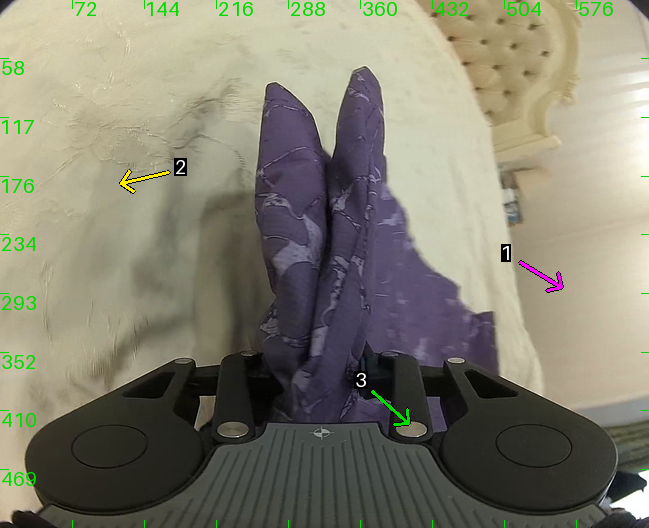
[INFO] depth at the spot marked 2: 137 mm
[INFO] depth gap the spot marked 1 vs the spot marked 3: 1518 mm
